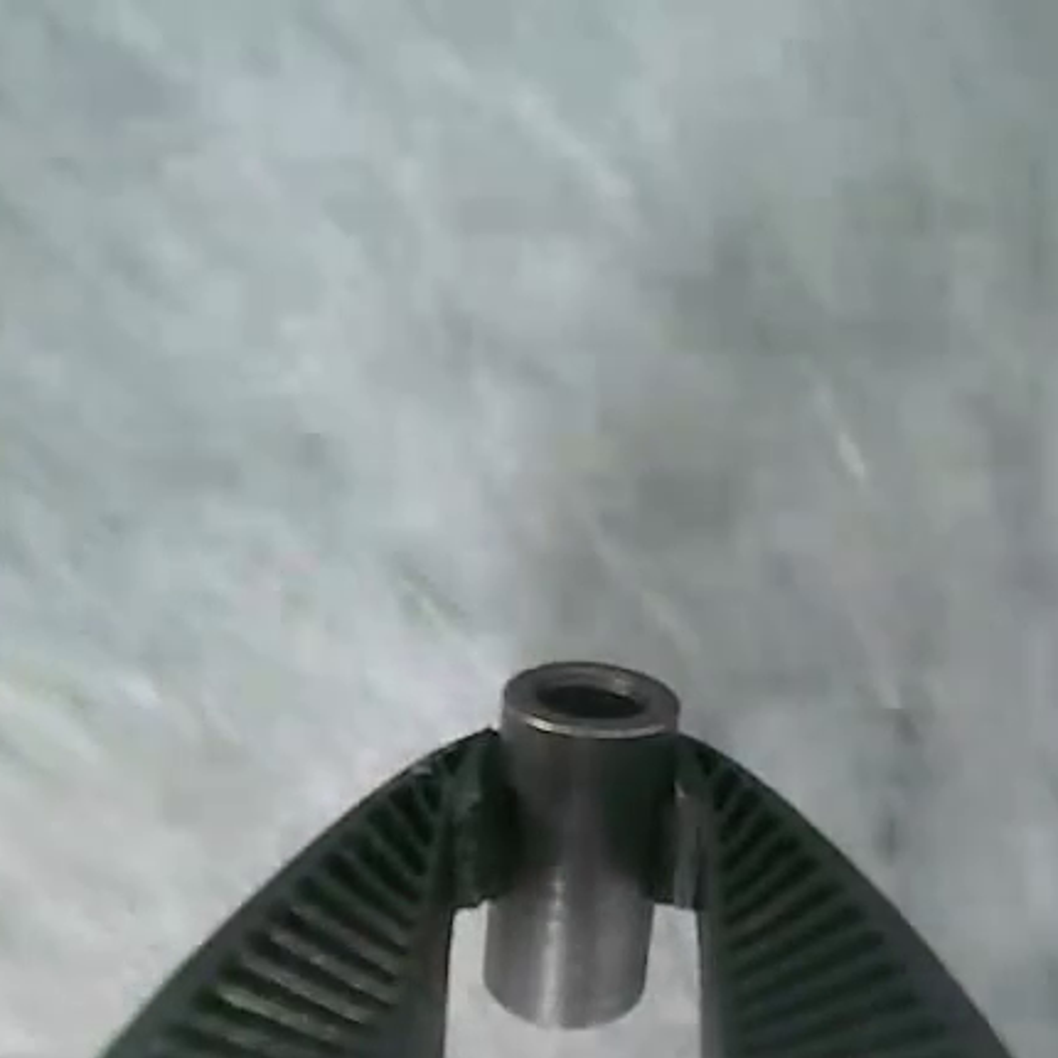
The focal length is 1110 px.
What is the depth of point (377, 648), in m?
0.141
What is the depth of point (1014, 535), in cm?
13.4
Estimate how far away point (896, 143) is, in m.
0.125
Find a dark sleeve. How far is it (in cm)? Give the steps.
Location: (574, 923)
Edges: (585, 1026), (610, 665)
Size in the image = √((610 − 585)² + (1026 − 665)²) = 362 px
Physical size ≈ 3.9 cm
Depth = focal length × physical size / size in the image = 1110 × 3.9 / 362 = 12.0 cm
